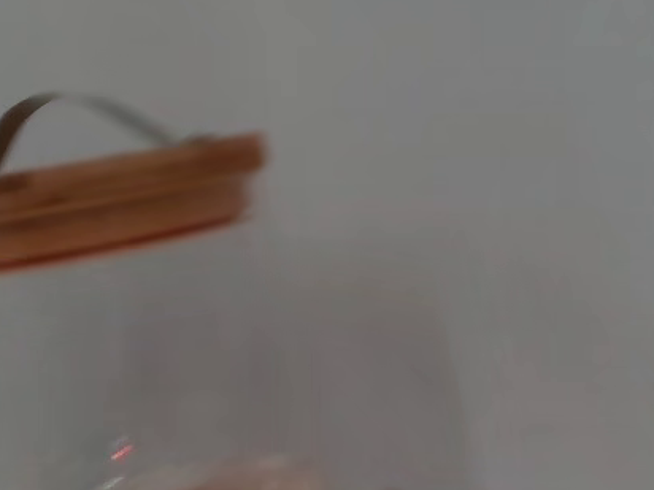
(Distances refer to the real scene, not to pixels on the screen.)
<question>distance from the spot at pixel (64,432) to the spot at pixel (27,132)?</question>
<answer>204 millimeters.</answer>
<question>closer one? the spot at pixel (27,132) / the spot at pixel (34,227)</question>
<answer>The spot at pixel (34,227).</answer>
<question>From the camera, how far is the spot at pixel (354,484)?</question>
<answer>577 millimeters.</answer>
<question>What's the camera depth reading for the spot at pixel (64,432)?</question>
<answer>664 millimeters.</answer>
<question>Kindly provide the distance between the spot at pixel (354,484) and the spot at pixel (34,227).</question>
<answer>305 millimeters.</answer>
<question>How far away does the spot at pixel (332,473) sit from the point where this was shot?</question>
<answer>583 millimeters.</answer>
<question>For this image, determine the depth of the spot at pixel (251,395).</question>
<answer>599 millimeters.</answer>
